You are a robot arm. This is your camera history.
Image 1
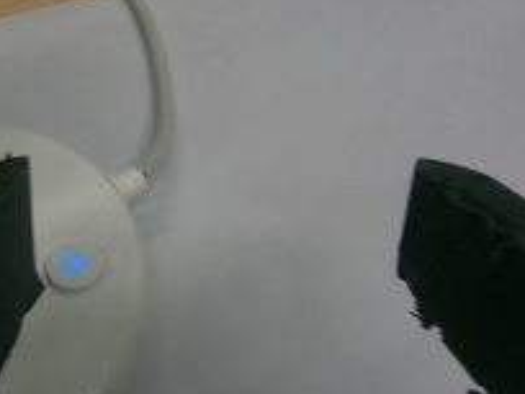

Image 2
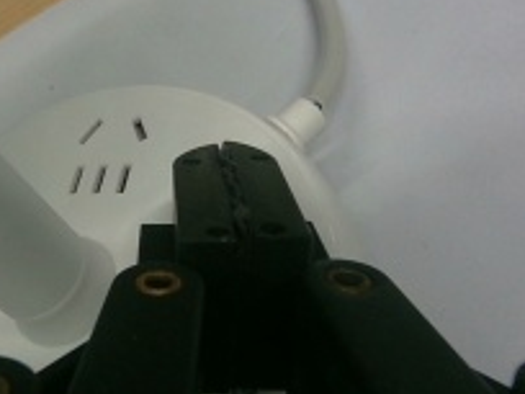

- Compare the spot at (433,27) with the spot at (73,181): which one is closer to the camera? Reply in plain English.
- The closer one is the spot at (73,181).
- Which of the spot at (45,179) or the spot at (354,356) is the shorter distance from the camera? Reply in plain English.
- The spot at (354,356) is nearer.
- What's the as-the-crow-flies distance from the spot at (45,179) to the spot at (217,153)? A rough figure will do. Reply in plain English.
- Just about 55 mm.
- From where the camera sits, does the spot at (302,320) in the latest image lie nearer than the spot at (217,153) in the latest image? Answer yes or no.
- yes
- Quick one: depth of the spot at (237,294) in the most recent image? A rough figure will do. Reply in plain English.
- It's 80 mm away.
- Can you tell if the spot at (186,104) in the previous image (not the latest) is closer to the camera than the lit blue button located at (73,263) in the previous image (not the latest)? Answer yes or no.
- no
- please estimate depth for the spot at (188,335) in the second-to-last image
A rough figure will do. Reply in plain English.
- It's roughly 172 mm from the lens.
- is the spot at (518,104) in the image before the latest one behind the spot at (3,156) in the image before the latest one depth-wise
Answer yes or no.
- yes
